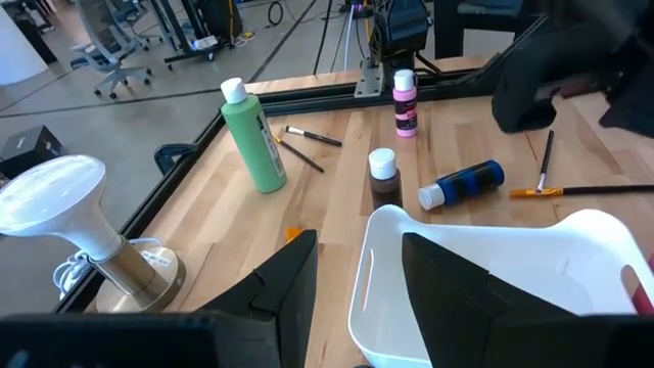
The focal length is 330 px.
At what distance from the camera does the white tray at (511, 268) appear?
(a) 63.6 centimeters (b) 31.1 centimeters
(b) 31.1 centimeters
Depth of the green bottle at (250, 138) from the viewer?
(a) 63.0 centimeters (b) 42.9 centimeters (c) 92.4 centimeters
(b) 42.9 centimeters
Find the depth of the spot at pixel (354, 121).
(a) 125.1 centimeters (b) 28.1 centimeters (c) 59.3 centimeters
(c) 59.3 centimeters
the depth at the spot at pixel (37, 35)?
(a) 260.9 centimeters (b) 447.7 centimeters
(b) 447.7 centimeters
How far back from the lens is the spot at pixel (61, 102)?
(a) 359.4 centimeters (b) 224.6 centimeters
(a) 359.4 centimeters
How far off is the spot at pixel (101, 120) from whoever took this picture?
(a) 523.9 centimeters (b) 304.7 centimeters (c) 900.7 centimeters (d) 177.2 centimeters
(b) 304.7 centimeters
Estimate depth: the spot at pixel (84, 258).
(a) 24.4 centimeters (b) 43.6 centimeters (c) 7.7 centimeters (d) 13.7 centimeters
(b) 43.6 centimeters
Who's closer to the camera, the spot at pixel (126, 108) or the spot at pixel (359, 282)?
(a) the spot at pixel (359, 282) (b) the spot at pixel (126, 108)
(a) the spot at pixel (359, 282)
